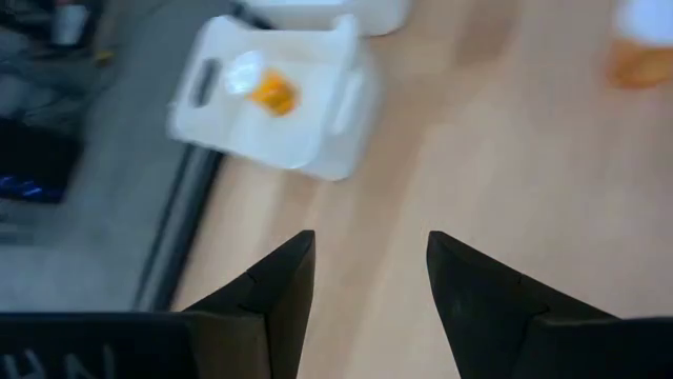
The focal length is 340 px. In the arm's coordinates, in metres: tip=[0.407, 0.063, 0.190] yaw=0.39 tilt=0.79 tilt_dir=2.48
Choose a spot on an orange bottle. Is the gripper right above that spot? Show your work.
Orange bottle: pixel (641, 57)
Spot straight below the gripper: (460, 282)
Gap right in the image: about 0.132 m
Gap up in the image: about 0.133 m
Image right, in the arm's axes = (cos(yaw), sin(yaw)) = (cos(0.39), sin(0.39)) = (0.925, 0.380)
Image up, in the arm's axes = (-sin(yaw), cos(yaw)) = (-0.380, 0.925)
Move = gap right * image right + gap up * image up = 0.132 * (0.925, 0.380) + 0.133 * (-0.380, 0.925) = (0.072, 0.173) m
Target = tip + move = (0.407, 0.063) + (0.072, 0.173) = (0.479, 0.236) m
Distance to move = sqrt(0.072^2 + 0.173^2) = 0.187 m
Lined up (within 0.02 m)? 0.187 >= 0.02, so no
